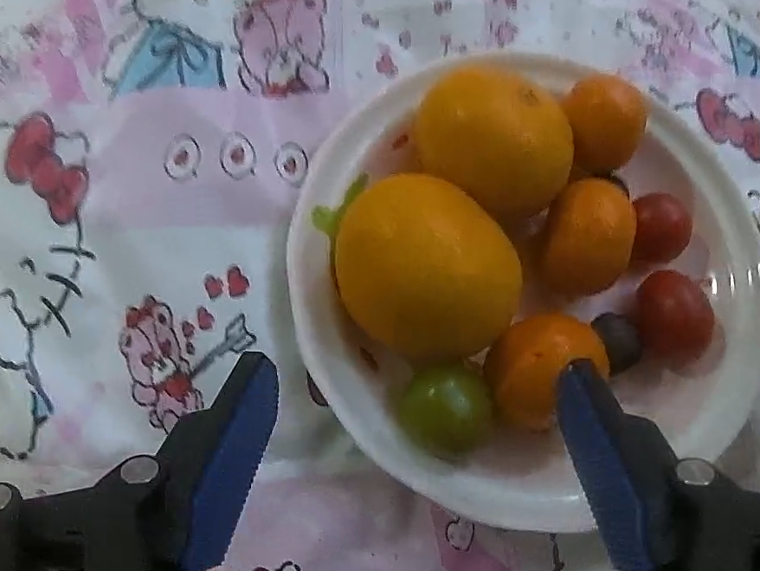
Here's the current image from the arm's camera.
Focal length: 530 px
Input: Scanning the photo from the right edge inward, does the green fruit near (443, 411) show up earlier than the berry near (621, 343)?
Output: no
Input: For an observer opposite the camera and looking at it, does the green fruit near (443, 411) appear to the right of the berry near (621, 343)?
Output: yes
